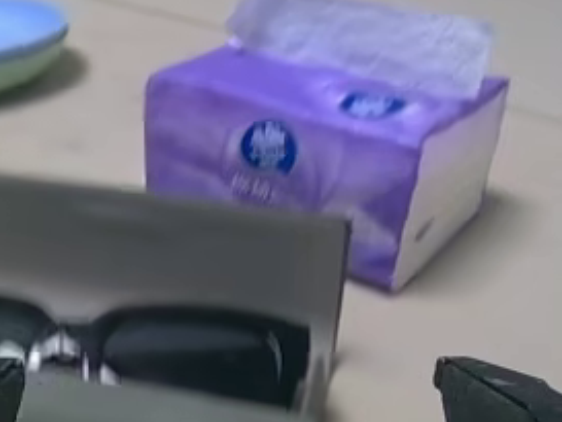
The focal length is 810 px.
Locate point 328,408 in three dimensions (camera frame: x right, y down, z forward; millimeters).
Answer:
(15, 62, 256)

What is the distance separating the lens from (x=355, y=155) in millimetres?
307

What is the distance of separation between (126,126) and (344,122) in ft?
0.66

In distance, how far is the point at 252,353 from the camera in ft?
0.79

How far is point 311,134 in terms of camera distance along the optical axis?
1.030 feet

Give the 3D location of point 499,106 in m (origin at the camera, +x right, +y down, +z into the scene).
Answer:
(0.087, -0.041, 0.358)

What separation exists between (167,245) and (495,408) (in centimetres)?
18.1

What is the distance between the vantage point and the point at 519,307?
32.1 centimetres

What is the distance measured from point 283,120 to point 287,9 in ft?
0.22

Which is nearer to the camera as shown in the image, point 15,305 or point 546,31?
point 15,305

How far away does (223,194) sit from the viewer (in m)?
0.34

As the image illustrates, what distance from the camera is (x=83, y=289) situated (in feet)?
0.95

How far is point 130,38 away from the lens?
0.65 metres

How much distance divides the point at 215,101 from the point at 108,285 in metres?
0.09

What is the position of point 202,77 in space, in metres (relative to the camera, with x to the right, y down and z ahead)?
(-0.033, -0.054, 0.342)

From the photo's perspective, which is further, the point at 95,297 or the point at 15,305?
the point at 95,297

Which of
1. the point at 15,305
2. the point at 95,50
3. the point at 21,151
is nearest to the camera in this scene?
the point at 15,305

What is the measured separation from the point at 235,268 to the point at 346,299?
0.06 meters

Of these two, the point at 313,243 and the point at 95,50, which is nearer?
the point at 313,243

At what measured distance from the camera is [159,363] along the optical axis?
229mm

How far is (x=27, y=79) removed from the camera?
511 mm

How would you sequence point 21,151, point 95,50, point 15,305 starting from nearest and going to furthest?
1. point 15,305
2. point 21,151
3. point 95,50

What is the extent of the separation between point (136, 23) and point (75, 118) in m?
0.23
